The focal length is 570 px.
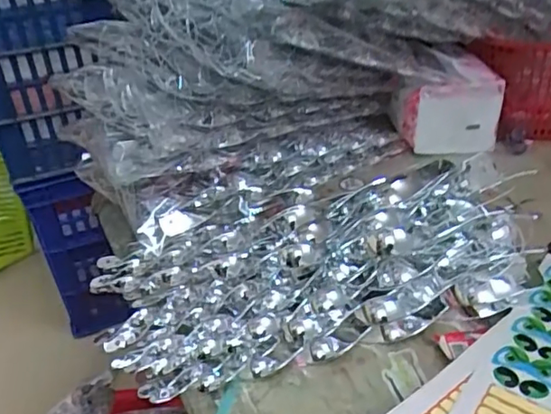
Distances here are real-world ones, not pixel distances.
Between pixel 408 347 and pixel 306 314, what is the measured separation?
3.14 inches

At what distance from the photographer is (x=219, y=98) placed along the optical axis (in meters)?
0.534

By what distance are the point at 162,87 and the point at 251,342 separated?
0.271 metres

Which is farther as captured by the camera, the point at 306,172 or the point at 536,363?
the point at 306,172

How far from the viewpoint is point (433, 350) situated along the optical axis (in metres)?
0.404

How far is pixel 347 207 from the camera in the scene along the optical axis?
0.438 metres

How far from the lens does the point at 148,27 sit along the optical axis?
52.3 centimetres

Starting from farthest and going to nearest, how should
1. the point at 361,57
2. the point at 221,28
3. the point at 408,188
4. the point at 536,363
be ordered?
the point at 361,57, the point at 221,28, the point at 408,188, the point at 536,363

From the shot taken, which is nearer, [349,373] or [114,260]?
[349,373]

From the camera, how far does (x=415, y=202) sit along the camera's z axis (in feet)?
1.403

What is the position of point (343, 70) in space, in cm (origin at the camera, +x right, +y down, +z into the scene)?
(7.1, -14.1, 59.0)

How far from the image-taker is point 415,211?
0.423 meters

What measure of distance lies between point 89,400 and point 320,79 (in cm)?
55.0

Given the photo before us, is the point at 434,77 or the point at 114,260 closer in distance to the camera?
the point at 114,260

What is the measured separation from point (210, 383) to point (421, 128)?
384 mm

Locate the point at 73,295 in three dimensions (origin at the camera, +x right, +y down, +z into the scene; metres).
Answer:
(-0.488, 0.213, 1.373)

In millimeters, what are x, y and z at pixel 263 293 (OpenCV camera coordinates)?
(-9, 62, 411)

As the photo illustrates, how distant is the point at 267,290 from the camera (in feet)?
1.349

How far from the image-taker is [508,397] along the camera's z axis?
1.138 ft

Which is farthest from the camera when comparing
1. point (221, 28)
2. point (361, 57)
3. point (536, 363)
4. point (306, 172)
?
point (306, 172)

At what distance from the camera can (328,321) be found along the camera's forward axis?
1.296ft

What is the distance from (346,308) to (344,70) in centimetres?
28.8

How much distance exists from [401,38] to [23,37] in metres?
0.695
